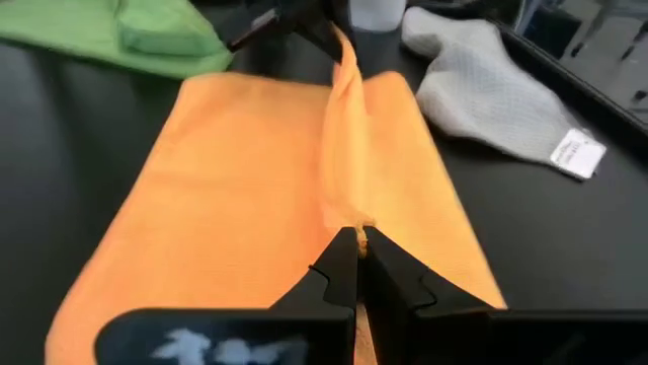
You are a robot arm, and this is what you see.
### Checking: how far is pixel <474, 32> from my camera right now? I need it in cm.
50.3

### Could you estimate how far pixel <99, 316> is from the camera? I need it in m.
0.163

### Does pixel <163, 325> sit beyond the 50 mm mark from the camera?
no

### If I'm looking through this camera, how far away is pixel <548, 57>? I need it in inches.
17.8

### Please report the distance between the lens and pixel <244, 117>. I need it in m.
0.293

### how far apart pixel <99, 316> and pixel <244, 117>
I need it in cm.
18.6

